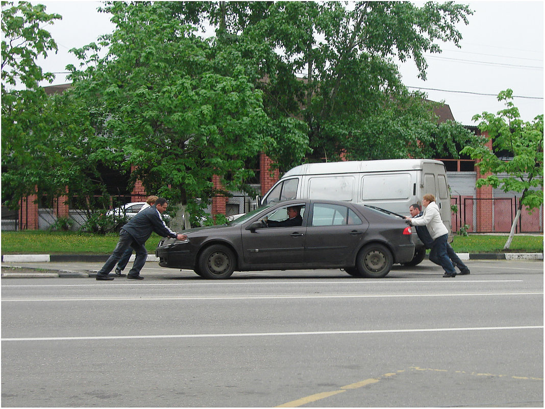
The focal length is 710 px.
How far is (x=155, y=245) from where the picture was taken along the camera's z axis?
22516 millimetres

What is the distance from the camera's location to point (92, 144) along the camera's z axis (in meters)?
22.0

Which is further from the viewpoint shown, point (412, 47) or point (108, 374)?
point (412, 47)

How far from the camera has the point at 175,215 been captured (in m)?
22.8

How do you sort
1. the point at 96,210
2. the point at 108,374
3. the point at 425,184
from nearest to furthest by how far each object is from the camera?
1. the point at 108,374
2. the point at 425,184
3. the point at 96,210

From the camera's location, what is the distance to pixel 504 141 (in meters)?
21.6

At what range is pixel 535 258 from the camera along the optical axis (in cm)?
2058

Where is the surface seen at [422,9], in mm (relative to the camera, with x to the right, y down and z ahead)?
(5453, -7074, 25859)

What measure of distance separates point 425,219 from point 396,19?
13.6m

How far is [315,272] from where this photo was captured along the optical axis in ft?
51.2

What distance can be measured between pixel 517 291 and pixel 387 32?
1604 centimetres

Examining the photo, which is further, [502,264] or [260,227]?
[502,264]

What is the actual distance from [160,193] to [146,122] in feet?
7.91

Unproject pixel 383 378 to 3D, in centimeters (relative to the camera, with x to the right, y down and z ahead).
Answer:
(87, 136, 560)

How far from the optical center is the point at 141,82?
830 inches

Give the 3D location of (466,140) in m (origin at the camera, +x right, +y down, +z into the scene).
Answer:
(7.46, -2.48, 27.47)

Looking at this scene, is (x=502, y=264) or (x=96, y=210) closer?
(x=502, y=264)

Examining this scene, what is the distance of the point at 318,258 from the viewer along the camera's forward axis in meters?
13.3

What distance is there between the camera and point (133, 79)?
21391 mm

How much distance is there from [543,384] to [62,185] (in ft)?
87.4

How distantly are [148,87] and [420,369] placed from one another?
16.8 meters

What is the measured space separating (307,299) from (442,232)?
4.48m

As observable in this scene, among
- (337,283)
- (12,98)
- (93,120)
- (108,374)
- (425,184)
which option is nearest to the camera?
(108,374)
